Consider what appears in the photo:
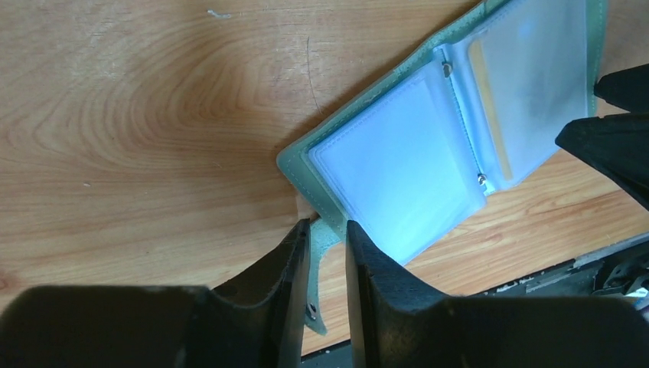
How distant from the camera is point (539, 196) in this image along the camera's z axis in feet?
0.715

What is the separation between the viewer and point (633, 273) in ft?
1.061

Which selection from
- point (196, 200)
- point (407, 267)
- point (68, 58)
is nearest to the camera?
point (68, 58)

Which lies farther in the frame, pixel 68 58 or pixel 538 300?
pixel 68 58

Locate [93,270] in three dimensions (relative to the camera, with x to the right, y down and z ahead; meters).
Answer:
(-0.095, 0.033, 0.131)

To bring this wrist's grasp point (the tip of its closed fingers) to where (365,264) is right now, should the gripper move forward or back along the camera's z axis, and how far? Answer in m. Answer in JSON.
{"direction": "back", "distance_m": 0.056}

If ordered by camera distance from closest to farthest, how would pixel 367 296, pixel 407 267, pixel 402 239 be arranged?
pixel 367 296 → pixel 402 239 → pixel 407 267

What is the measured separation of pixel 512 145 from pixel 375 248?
0.107 metres

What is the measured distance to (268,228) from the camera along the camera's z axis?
15.1 centimetres

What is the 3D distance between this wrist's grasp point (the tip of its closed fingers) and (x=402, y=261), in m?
0.057

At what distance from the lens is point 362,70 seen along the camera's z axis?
12.8 centimetres

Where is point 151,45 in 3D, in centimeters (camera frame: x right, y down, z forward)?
(-5.4, -4.3, 10.0)

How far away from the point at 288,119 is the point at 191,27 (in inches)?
1.73

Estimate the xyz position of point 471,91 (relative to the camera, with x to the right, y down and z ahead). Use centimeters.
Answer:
(6.2, -4.2, 14.3)

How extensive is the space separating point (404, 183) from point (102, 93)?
0.400 ft

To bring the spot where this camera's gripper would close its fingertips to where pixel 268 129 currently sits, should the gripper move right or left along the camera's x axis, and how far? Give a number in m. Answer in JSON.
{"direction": "left", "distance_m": 0.022}

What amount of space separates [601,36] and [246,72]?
0.171 m

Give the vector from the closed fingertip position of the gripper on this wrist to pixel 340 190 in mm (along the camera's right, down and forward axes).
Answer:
(6, -16, -4)

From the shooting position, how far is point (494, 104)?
152 mm

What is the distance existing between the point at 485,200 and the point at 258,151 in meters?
0.129

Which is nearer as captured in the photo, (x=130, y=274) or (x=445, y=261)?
(x=130, y=274)

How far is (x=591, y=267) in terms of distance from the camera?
30.8 cm

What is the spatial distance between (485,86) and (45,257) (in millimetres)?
189

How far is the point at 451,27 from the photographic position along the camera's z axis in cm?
12.9

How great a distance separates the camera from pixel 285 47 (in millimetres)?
113

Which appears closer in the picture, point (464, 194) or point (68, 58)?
point (68, 58)

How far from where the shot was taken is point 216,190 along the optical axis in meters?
0.132
